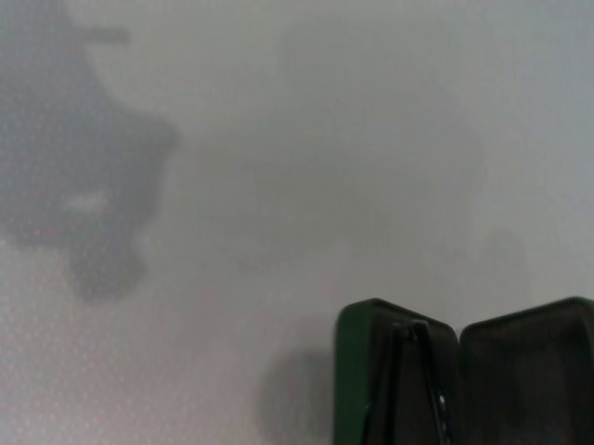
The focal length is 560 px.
(1) Range to the spot at column 0, row 168? In cm, please. A rough figure will do.
Solution: 19cm
